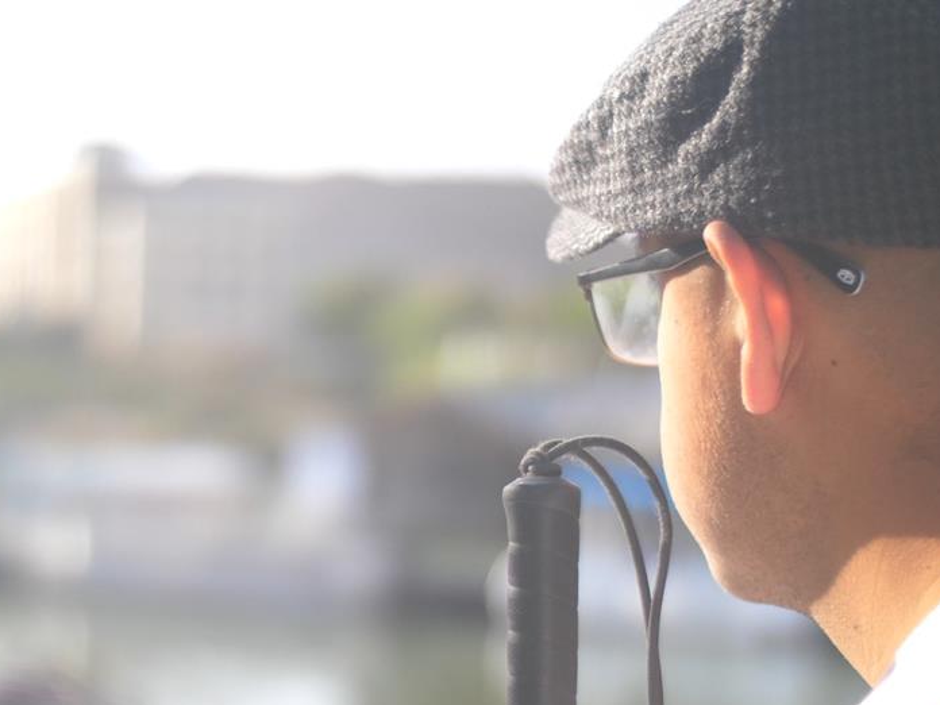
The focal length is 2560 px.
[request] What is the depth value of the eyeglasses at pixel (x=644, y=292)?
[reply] It's roughly 95.7 cm from the lens.
